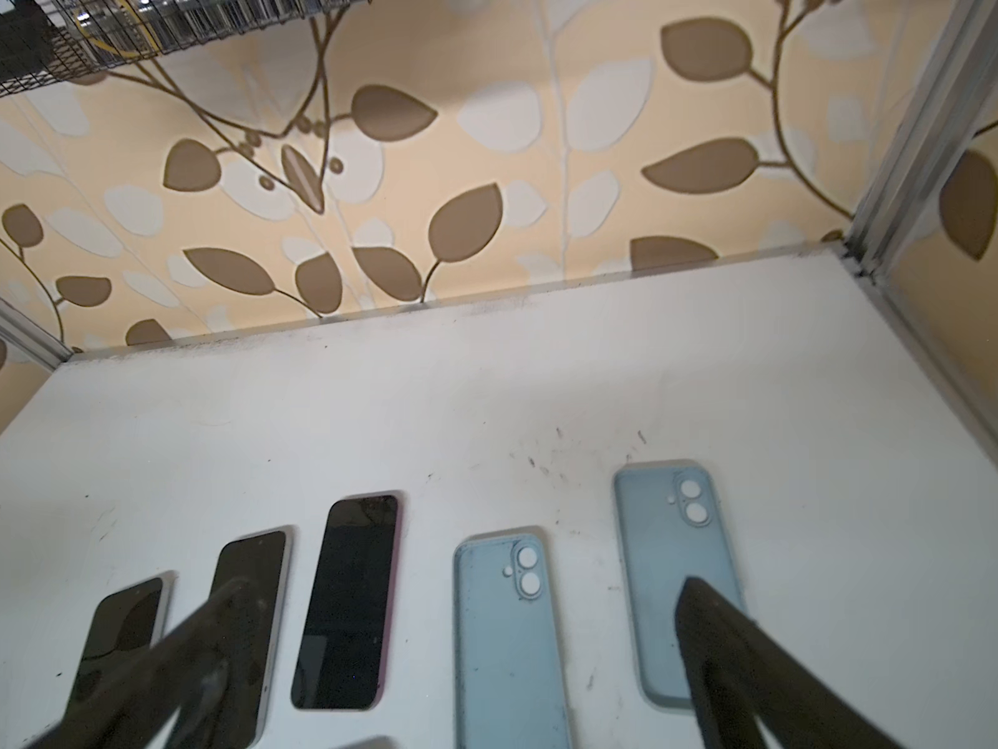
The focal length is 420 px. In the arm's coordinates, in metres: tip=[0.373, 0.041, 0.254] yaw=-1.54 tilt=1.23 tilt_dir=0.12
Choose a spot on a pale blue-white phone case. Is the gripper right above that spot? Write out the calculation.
Pale blue-white phone case: pixel (509, 695)
Spot straight below the gripper: (548, 720)
Offset right in the image ≈ -0.024 m
Offset up in the image ≈ 0.013 m
Image right, in the arm's axes = (cos(yaw), sin(yaw)) = (cos(-1.54), sin(-1.54)) = (0.031, -1.000)
Image up, in the arm's axes = (-sin(yaw), cos(yaw)) = (1.000, 0.031)
Move = offset right × image right + offset up × image up = -0.024 × (0.031, -1.000) + 0.013 × (1.000, 0.031) = (0.012, 0.024) m
Target = tip + move = (0.373, 0.041) + (0.012, 0.024) = (0.385, 0.065) m
Length of the move = √(0.012² + 0.024²) = 0.027 m
Lined up (within 0.02 m)? 0.027 ≥ 0.02, so no
